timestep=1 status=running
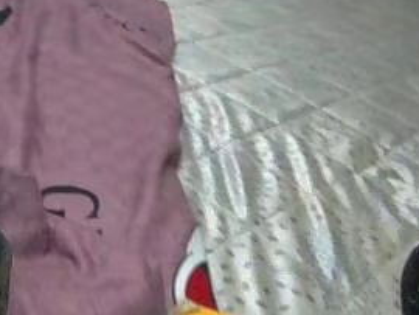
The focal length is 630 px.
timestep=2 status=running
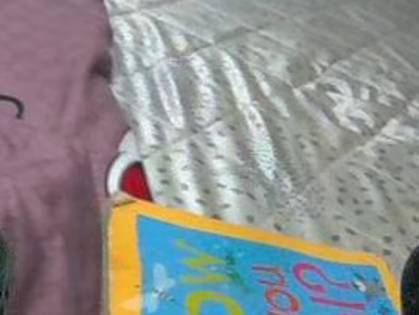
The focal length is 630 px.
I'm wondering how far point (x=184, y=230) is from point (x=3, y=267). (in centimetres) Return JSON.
{"estimate_cm": 25.4}
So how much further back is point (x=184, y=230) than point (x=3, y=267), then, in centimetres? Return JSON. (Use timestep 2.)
{"estimate_cm": 25.2}
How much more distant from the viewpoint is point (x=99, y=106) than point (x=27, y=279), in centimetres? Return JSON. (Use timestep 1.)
{"estimate_cm": 24.3}
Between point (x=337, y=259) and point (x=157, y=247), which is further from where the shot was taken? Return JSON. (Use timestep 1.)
{"estimate": "point (x=337, y=259)"}
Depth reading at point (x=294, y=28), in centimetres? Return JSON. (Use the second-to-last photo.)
{"estimate_cm": 97.3}
